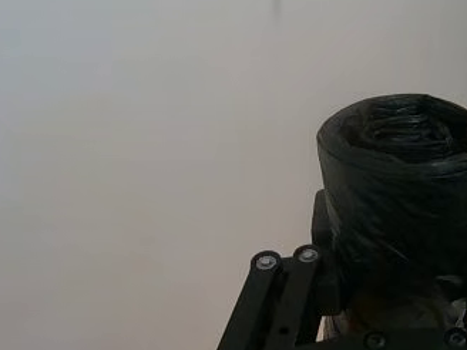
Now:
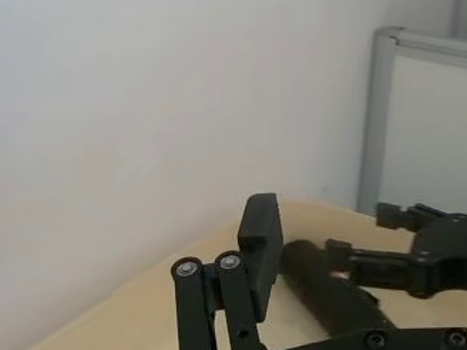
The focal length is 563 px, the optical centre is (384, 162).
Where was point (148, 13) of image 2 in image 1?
[313, 59]
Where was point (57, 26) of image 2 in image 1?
[251, 82]
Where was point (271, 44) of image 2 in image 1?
[413, 65]
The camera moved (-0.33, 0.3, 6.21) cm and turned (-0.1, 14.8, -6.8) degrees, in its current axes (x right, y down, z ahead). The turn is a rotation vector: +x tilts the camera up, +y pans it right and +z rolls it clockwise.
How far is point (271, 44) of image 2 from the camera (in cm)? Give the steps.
Same point in image 1: (413, 65)
Lens distortion: small
With the camera's turn undone = (413, 65) rotated by (0.1, -14.8, 6.8) degrees = (278, 58)
Parallax in y = 58 - 44 = 14 px
Pixels from centre = 58 - 162 = -104 px
Depth = (focal length * move down - pixels from centre * move ahead) / parallax = (563 * 0.3 - (-104) * 6.21) / 14 = (168.9 - (-645.84)) / 14 = 814.74 / 14 = 58.2 cm
